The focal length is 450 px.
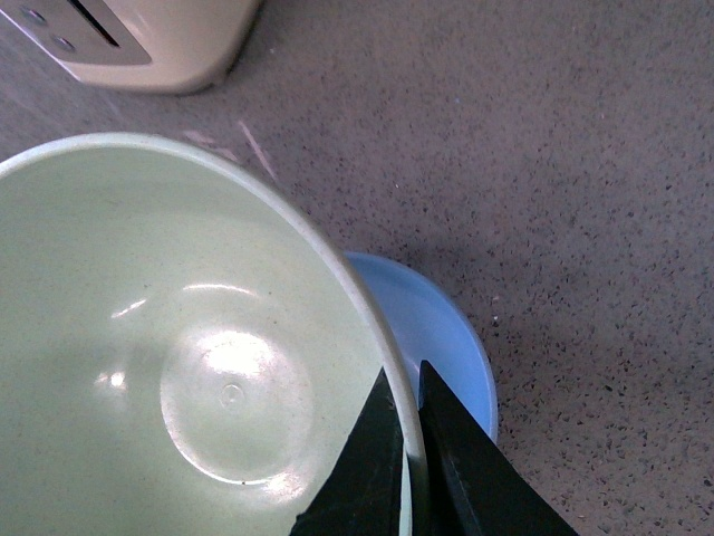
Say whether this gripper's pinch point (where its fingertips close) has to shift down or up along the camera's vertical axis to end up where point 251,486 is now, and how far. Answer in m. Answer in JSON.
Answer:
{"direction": "down", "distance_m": 0.043}

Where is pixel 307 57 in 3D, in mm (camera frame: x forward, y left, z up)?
(300, 34, 147)

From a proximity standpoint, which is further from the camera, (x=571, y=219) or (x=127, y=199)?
(x=571, y=219)

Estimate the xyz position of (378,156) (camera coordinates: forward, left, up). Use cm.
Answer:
(26.5, -1.3, 7.0)

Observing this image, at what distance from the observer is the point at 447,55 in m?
0.28

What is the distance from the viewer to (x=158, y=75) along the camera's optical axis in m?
0.28

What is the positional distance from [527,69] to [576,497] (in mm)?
230

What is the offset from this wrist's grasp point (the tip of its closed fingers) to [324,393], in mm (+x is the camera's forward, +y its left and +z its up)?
(29, 18, -12)

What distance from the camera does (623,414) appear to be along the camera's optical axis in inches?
7.86

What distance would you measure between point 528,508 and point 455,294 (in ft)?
0.57

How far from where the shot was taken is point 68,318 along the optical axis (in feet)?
0.44

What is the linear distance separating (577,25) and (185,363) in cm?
28.5

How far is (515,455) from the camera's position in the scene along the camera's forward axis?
0.20 meters

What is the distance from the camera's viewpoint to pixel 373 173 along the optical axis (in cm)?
26.3

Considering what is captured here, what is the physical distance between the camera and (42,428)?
13.4cm

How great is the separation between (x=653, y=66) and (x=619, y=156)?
0.06 metres

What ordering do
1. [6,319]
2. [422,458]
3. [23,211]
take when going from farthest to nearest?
1. [6,319]
2. [23,211]
3. [422,458]

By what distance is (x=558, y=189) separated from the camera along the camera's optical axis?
236 millimetres

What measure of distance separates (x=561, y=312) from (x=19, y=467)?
222mm

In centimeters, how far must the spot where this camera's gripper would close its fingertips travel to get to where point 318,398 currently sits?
3.9

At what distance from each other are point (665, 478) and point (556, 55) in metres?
0.23

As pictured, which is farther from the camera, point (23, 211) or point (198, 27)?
point (198, 27)

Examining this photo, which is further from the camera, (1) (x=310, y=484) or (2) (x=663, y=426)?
(2) (x=663, y=426)

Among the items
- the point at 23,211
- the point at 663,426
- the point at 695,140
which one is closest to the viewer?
the point at 23,211

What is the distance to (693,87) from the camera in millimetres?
236

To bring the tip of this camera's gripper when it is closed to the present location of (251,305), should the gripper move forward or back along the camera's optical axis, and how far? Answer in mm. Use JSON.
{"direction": "forward", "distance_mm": 33}

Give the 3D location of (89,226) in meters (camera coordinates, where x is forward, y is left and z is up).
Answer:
(0.118, 0.072, 0.013)
